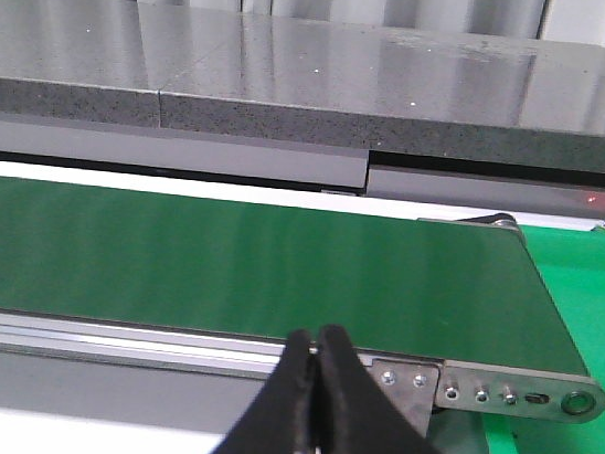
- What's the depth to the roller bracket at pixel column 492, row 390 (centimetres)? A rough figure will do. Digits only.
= 27
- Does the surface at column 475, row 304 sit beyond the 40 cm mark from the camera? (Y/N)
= N.
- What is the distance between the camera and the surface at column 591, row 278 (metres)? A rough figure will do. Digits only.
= 0.47
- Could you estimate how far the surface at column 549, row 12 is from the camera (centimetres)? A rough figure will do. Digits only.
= 105
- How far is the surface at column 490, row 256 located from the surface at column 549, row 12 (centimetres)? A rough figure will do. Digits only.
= 88
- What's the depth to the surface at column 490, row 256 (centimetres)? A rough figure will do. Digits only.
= 36
